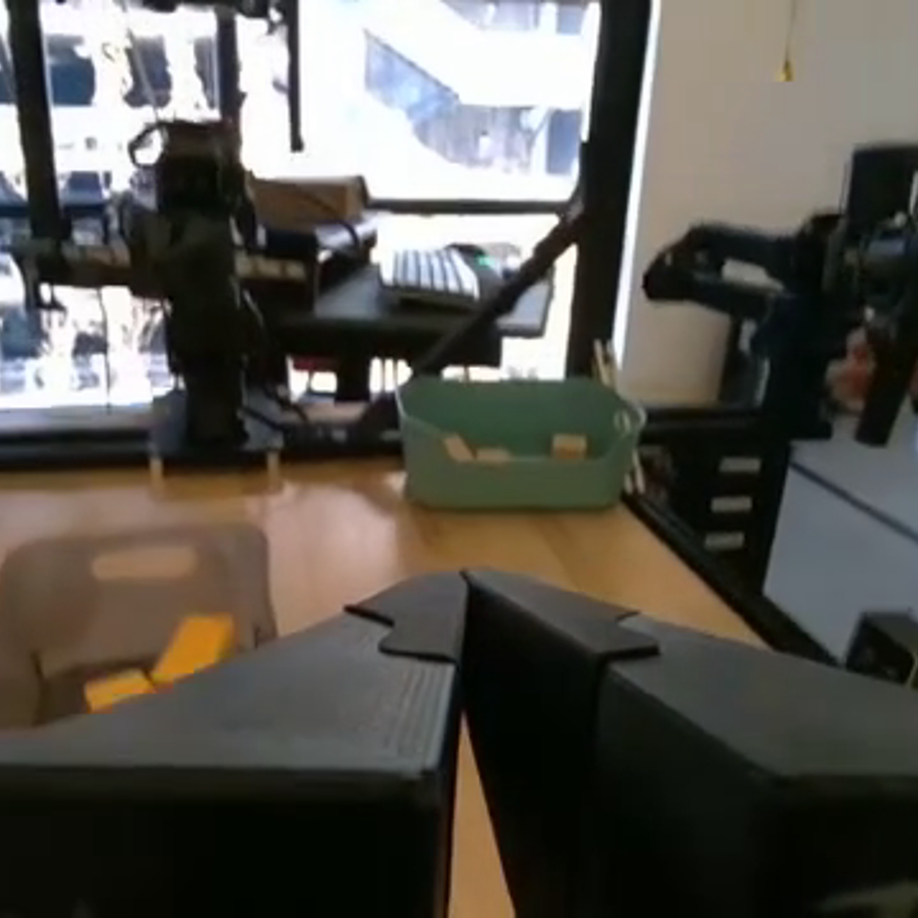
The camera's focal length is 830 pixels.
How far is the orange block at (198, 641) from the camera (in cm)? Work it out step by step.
Actual size ≈ 4.4 cm
Edge pixels: (159, 658), (234, 626)
Apparent size = √((234 − 159)² + (658 − 626)²) = 82 px
Depth = focal length × actual size / apparent size = 830 × 4.4 / 82 = 44.5 cm
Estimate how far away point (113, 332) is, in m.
3.030
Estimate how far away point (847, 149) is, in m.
3.178
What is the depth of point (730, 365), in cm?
324.0
